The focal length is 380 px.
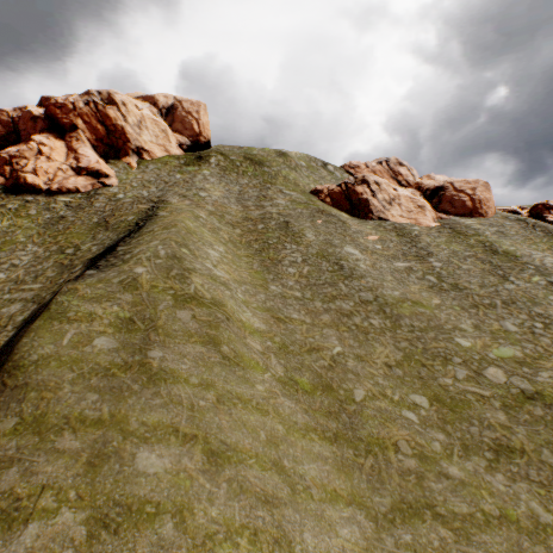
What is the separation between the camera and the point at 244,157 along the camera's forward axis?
6482 centimetres

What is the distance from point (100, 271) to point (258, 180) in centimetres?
3615

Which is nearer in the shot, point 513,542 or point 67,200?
point 513,542

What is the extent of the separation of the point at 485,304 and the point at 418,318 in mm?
6833

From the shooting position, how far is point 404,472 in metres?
17.3

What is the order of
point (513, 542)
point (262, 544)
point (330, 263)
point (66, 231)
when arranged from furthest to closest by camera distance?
point (66, 231)
point (330, 263)
point (513, 542)
point (262, 544)

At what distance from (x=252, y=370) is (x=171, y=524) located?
9333 millimetres

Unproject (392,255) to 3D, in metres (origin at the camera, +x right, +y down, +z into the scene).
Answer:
(12.24, -2.28, 39.49)

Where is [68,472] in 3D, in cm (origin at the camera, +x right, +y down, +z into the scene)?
(-689, 647, 1330)

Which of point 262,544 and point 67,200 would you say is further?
point 67,200

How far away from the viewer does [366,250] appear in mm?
39168

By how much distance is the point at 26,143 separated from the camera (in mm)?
51077

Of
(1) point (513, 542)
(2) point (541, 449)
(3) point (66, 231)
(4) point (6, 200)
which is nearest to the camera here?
(1) point (513, 542)

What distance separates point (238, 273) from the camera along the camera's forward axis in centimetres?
3151

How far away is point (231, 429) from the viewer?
53.9ft

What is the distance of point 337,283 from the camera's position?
32.4m

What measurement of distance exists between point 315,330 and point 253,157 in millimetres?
47097

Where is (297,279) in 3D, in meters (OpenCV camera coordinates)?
(1.84, 0.17, 32.75)

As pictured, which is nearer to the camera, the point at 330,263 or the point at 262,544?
the point at 262,544

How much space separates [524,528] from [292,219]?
3462 centimetres

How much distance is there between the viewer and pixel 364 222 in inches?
1901

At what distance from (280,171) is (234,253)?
1255 inches

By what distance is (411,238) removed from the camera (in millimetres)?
43071
